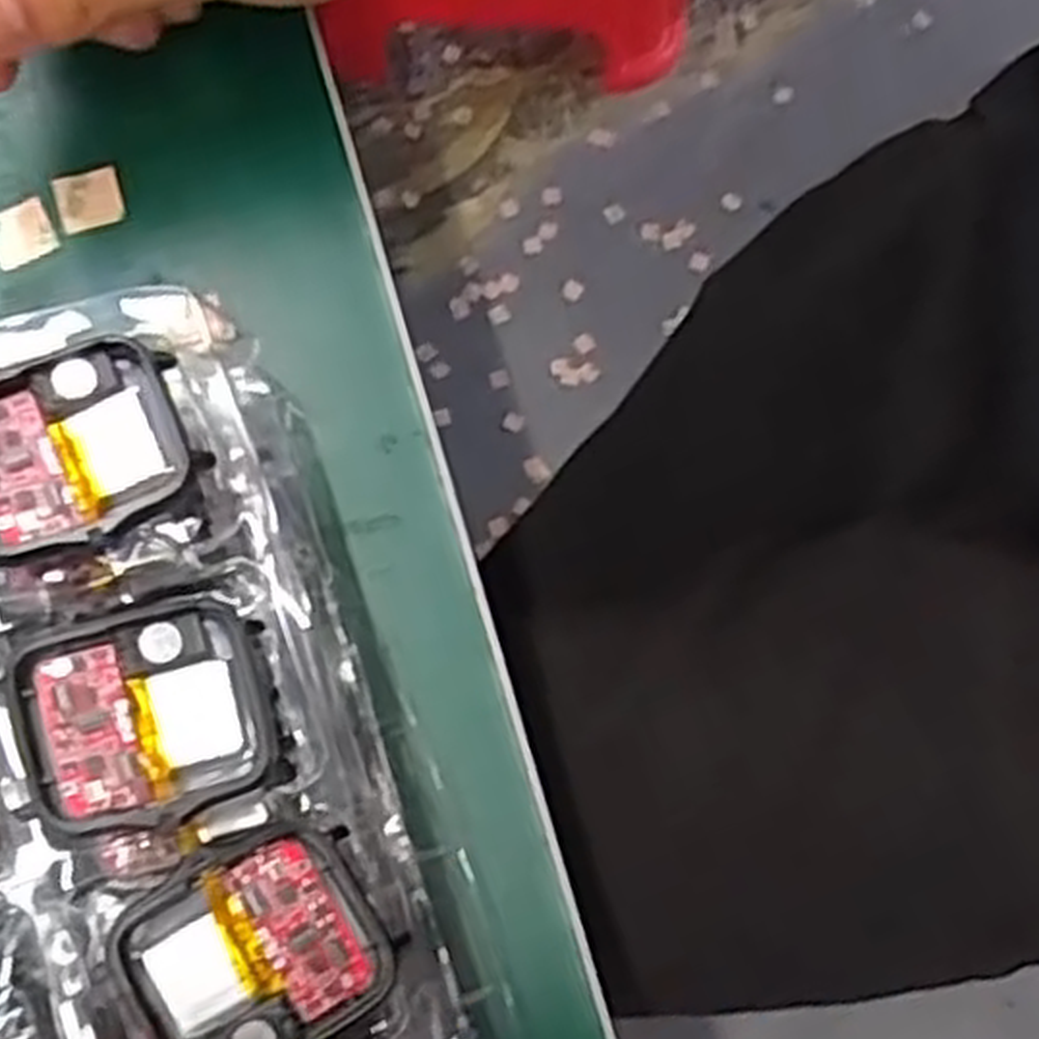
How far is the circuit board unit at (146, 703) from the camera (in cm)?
22.4
